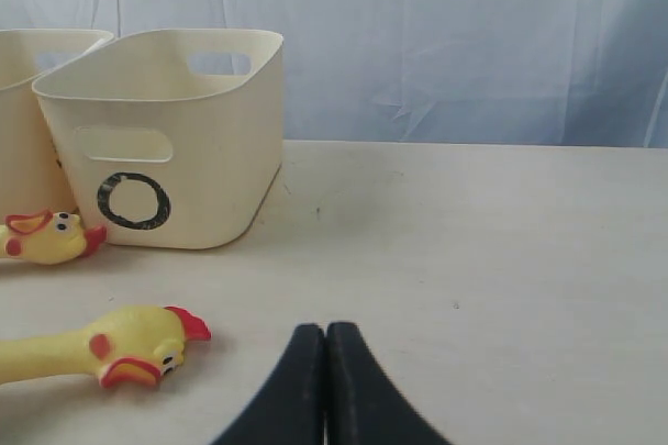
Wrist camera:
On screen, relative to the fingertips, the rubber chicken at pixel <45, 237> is higher.
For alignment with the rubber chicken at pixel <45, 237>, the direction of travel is left.
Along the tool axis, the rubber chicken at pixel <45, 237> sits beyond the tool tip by 314 mm.
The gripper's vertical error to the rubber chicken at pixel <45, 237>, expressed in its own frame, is 100 mm down.
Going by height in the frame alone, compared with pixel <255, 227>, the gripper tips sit lower.
